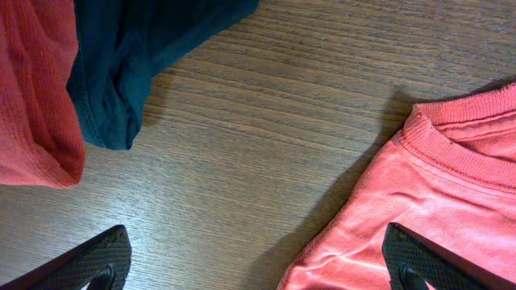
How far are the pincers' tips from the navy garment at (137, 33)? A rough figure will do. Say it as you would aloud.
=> four inches
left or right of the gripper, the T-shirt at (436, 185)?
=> right
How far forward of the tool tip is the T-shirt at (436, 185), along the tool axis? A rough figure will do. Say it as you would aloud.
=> two inches
